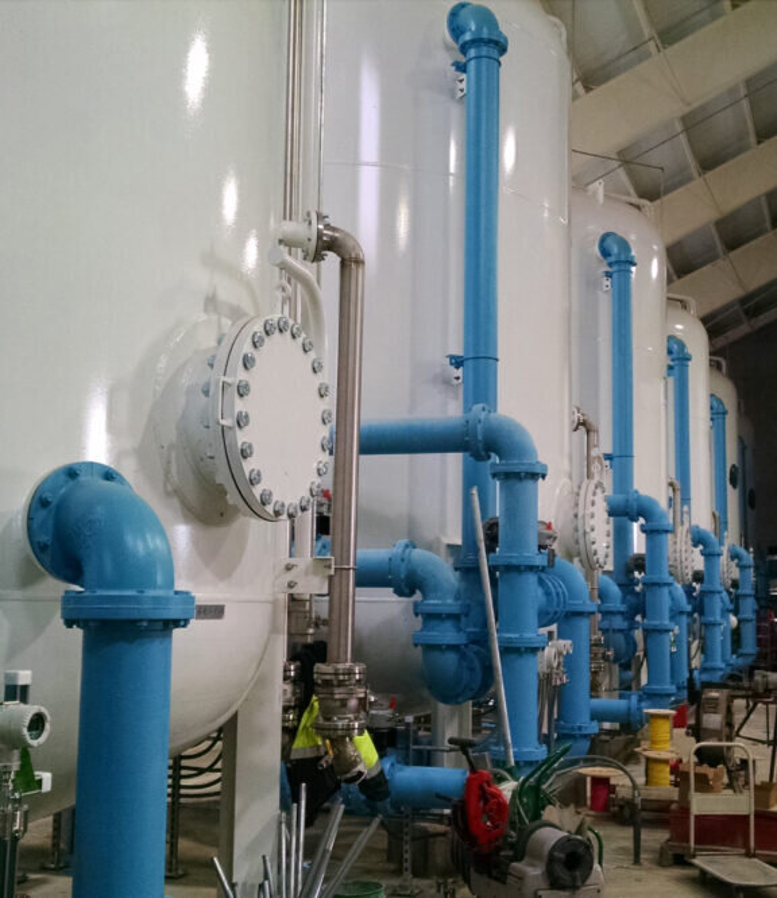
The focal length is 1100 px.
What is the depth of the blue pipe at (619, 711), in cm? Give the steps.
Opposite edges: (591, 711), (643, 711)
Actual size ≈ 34.3 cm
Size in pixels = 643 - 591 = 52 px
Depth = focal length × actual size / size in pixels = 1100 × 34.3 / 52 = 725.6 cm
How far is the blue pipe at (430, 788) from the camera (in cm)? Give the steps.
Opposite edges: (382, 764), (467, 775)
Actual size ≈ 35.2 cm
Size in pixels = √((467 - 382)² + (775 - 764)²) = 86 px
Depth = focal length × actual size / size in pixels = 1100 × 35.2 / 86 = 450.2 cm
